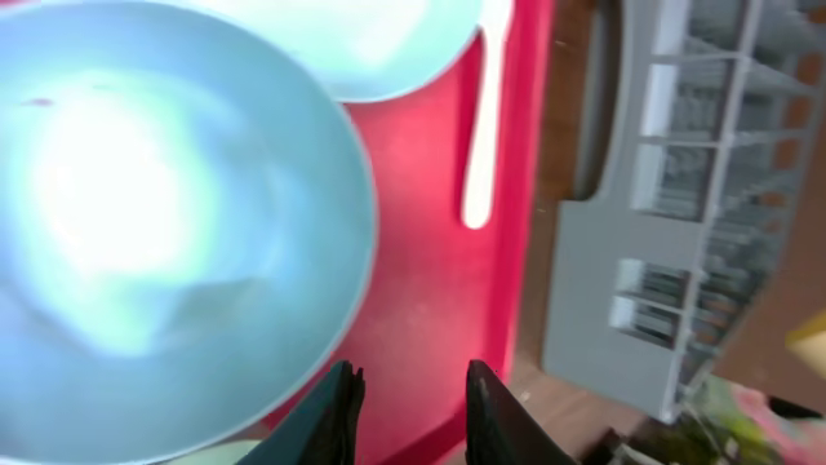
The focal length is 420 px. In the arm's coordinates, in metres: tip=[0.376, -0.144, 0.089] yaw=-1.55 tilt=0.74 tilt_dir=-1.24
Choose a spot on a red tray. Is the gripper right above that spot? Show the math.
Red tray: at (440, 310)
Going straight down, the gripper lands at: (256, 274)
Offset right in the picture ~ 0.115 m
Offset up in the picture ~ -0.053 m
Picture right, in the arm's axes = (cos(yaw), sin(yaw)) = (cos(-1.55), sin(-1.55)) = (0.021, -1.000)
Picture up, in the arm's axes = (-sin(yaw), cos(yaw)) = (1.000, 0.021)
Move = offset right * picture right + offset up * picture up = 0.115 * (0.021, -1.000) + (-0.053) * (1.000, 0.021) = (-0.051, -0.116) m
Target = tip + move = (0.376, -0.144) + (-0.051, -0.116) = (0.325, -0.260) m
Length of the move = sqrt((-0.051)**2 + (-0.116)**2) = 0.127 m
Lined up (within 0.02 m)? 0.127 >= 0.02, so no
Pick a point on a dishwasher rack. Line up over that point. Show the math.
Dishwasher rack: at (673, 239)
Going straight down, the gripper lands at: (256, 274)
Offset right in the picture ~ 0.262 m
Offset up in the picture ~ -0.017 m, ignoring height (the point only appears above the landing spot because of the viewpoint)
Picture right, in the arm's axes = (cos(yaw), sin(yaw)) = (cos(-1.55), sin(-1.55)) = (0.021, -1.000)
Picture up, in the arm's axes = (-sin(yaw), cos(yaw)) = (1.000, 0.021)
Move = offset right * picture right + offset up * picture up = 0.262 * (0.021, -1.000) + (-0.017) * (1.000, 0.021) = (-0.011, -0.262) m
Target = tip + move = (0.376, -0.144) + (-0.011, -0.262) = (0.365, -0.406) m
Length of the move = sqrt((-0.011)**2 + (-0.262)**2) = 0.262 m
Lined up to begin with (within 0.02 m)? 0.262 >= 0.02, so no
